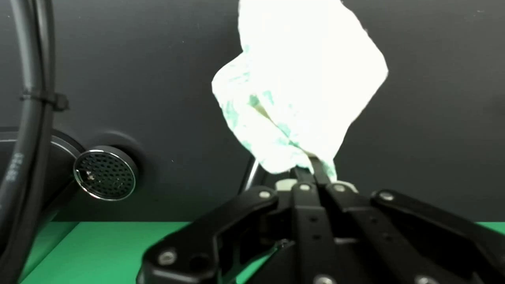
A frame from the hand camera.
What would you say the width of the round grated tray located at column 106, row 173 is? Tell me briefly.
Best guess: 89 millimeters.
